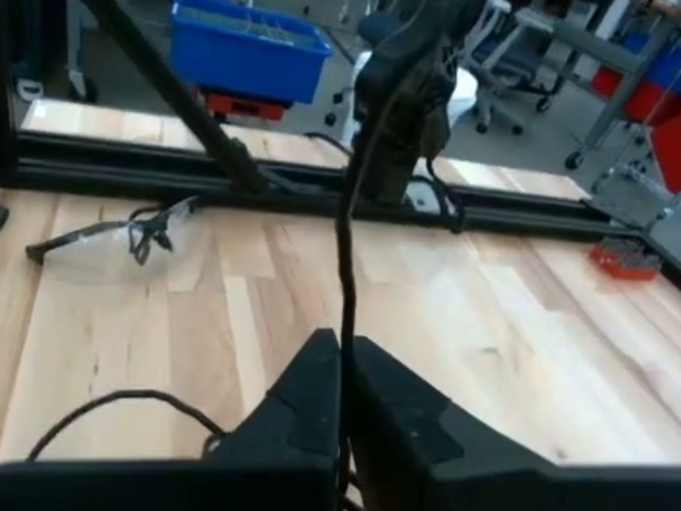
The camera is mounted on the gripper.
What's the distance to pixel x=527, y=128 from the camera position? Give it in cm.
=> 382.8
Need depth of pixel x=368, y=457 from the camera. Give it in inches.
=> 3.2
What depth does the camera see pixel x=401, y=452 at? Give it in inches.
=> 2.6
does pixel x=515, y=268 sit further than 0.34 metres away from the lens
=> yes
